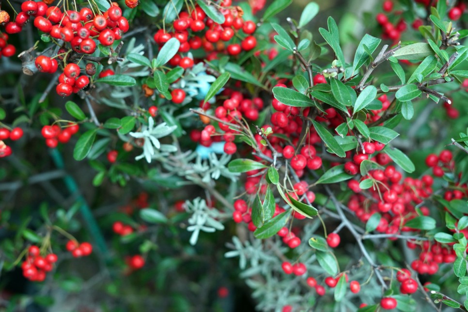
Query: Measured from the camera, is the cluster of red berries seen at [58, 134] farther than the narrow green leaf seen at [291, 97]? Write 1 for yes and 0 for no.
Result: 1
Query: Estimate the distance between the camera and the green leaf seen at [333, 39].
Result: From the lens, the green leaf seen at [333, 39] is about 12.3 inches away.
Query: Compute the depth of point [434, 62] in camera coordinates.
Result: Point [434, 62] sits 12.3 inches from the camera.
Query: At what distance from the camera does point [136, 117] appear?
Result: The depth of point [136, 117] is 13.8 inches.
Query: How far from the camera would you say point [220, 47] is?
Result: The distance between the lens and point [220, 47] is 15.0 inches.
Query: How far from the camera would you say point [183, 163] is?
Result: Point [183, 163] has a depth from the camera of 15.2 inches.
